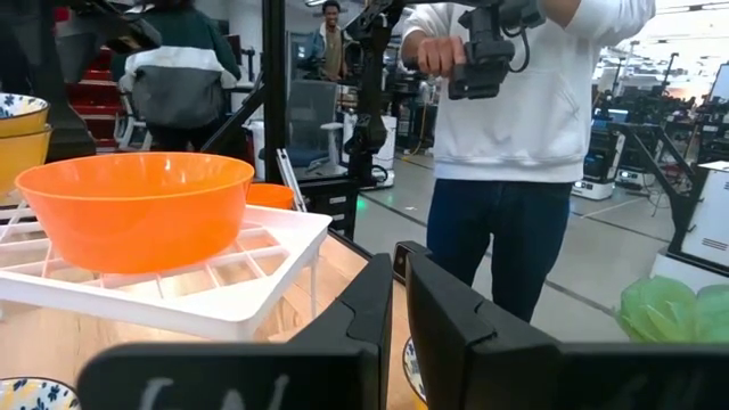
Operator: Would taping a card over the right half of the image leave the floral bowl at (29, 393) mostly uncovered?
[A] yes
[B] no
Robot: [A]
Operator: If the top patterned bowl at (29, 113) gets towed away from the middle of the image, which side goes first, right or left?
[A] left
[B] right
Robot: [A]
